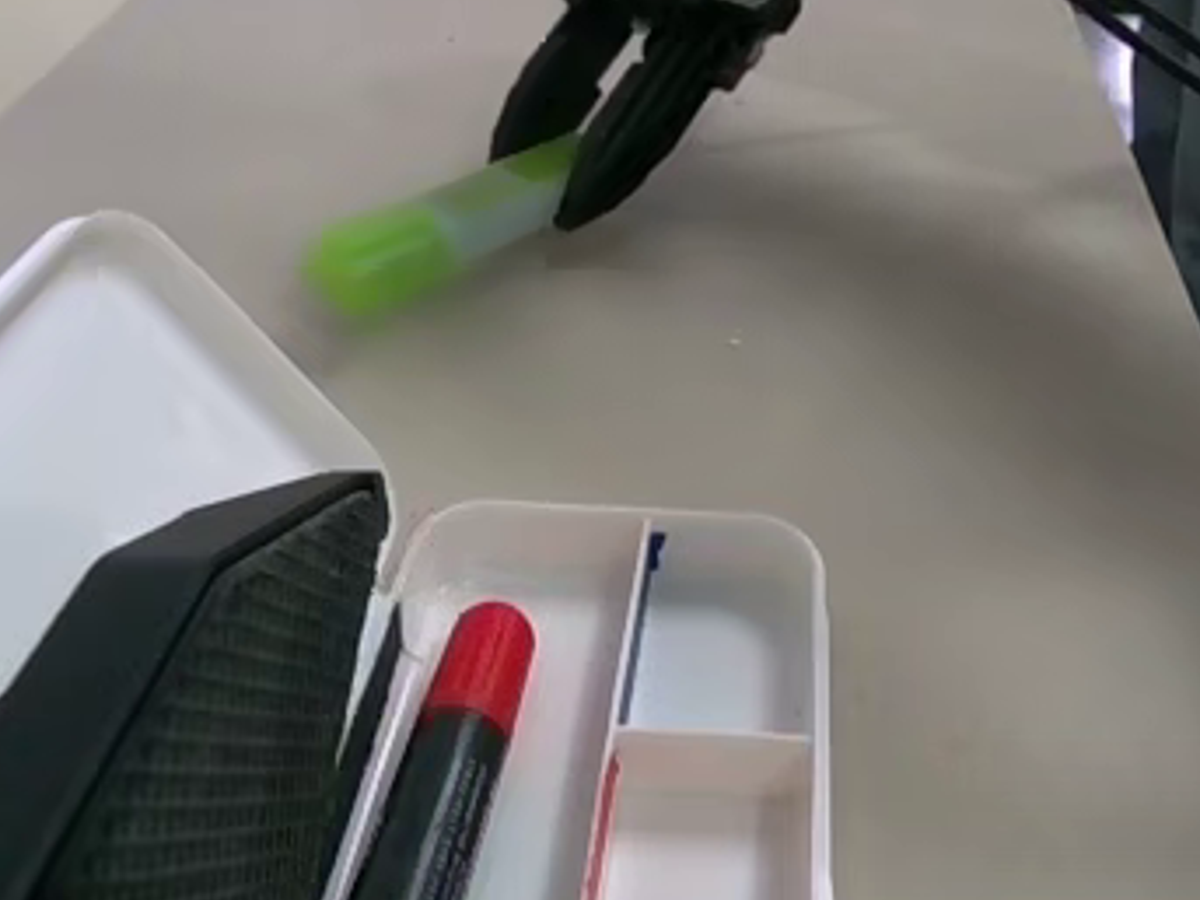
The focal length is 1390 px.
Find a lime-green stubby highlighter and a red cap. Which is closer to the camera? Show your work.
Lime-green stubby highlighter: at (376, 260), depth ≈ 38.0 cm
Red cap: at (495, 642), depth ≈ 27.2 cm
Depths: 27.2 < 38.0
Answer: red cap
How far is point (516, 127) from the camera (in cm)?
43.7
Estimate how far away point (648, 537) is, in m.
0.30
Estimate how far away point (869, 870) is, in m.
0.26
